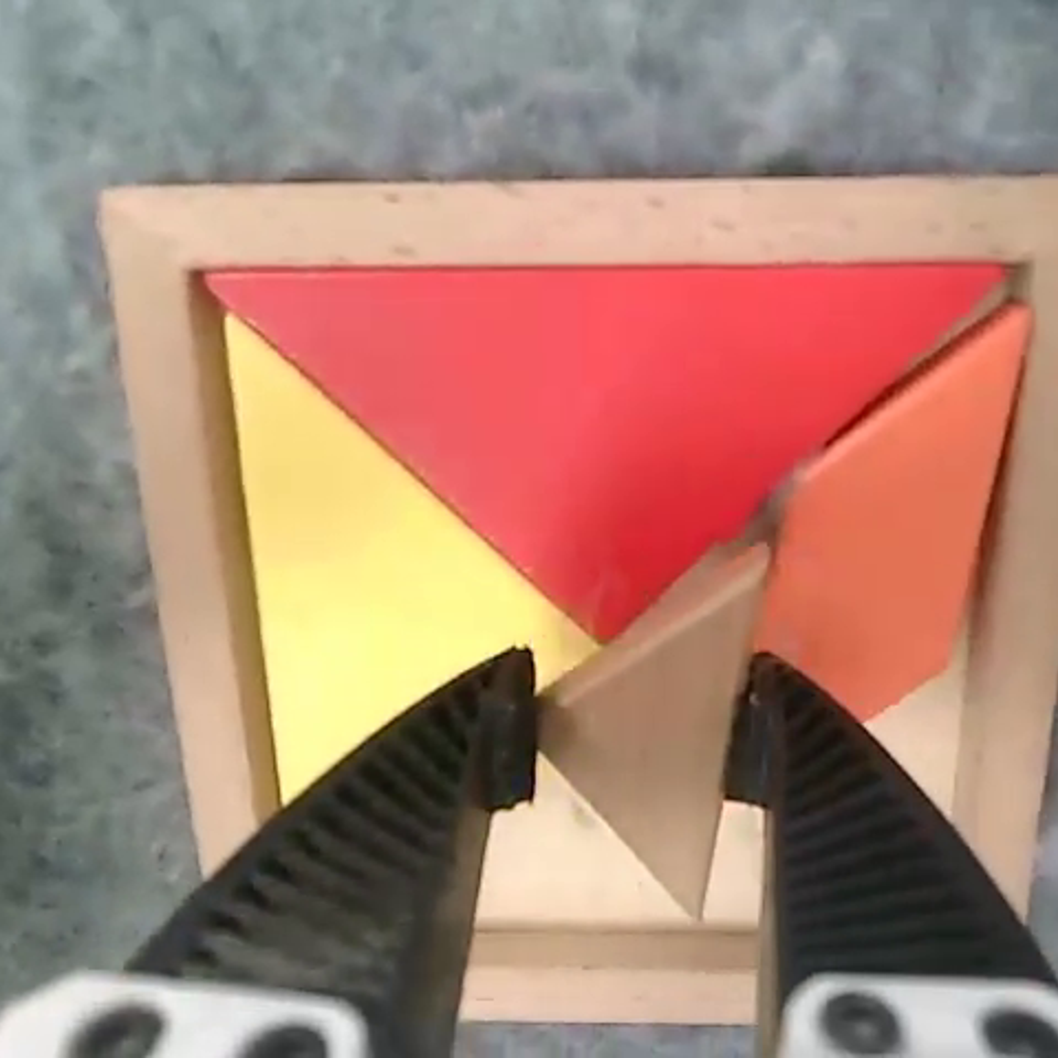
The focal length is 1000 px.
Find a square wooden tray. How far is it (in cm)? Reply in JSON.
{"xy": [150, 508], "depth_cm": 14.3}
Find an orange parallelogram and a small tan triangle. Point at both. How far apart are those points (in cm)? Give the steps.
Orange parallelogram: at (893, 532), depth ≈ 13.4 cm
Small tan triangle: at (660, 761), depth ≈ 12.6 cm
Gap across the image ≈ 4.3 cm
Depth gap = 13.4 - 12.6 = 0.8 cm
Total distance = √(gap across the image² + depth gap²) = √(4.3² + 0.8²) = 4.4 cm
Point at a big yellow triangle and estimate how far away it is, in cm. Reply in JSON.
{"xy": [355, 598], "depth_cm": 15.0}
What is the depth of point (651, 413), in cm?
13.3
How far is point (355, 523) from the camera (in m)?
0.146
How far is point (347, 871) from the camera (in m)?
0.090
